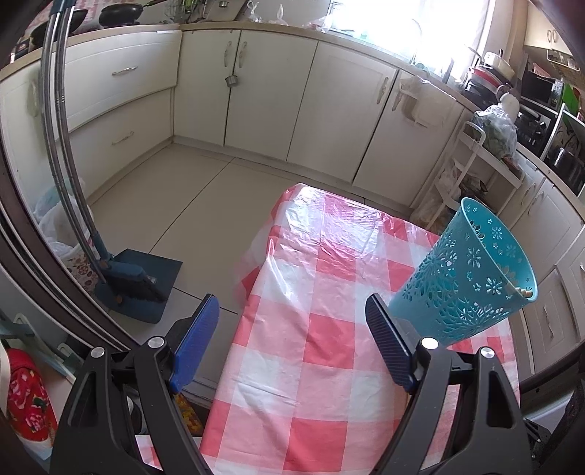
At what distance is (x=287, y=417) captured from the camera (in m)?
0.149

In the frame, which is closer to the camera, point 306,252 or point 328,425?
point 328,425

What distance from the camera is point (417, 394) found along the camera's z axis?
1.81 inches

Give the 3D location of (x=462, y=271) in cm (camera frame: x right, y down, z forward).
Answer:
(13.9, 2.8, 14.2)

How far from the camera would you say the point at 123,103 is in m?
0.631

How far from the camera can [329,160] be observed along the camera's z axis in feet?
3.574

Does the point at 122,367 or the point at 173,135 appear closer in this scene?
the point at 122,367

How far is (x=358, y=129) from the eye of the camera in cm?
93.5

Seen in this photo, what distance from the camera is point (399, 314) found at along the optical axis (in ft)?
0.736

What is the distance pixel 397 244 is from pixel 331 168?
85.9cm

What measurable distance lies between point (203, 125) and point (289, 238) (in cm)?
111.6

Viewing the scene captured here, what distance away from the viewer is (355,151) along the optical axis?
1.015 m

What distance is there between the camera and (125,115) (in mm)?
697

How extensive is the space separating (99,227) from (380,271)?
1005 mm

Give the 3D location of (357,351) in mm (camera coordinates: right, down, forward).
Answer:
(70, 120, 209)

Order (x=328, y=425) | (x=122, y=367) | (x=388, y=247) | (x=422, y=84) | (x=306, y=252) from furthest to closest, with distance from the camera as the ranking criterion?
(x=422, y=84)
(x=388, y=247)
(x=306, y=252)
(x=328, y=425)
(x=122, y=367)

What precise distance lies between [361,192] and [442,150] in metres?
0.508

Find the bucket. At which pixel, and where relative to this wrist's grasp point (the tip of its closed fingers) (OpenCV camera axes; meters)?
[465,274], offset (0.140, -0.005, 0.008)
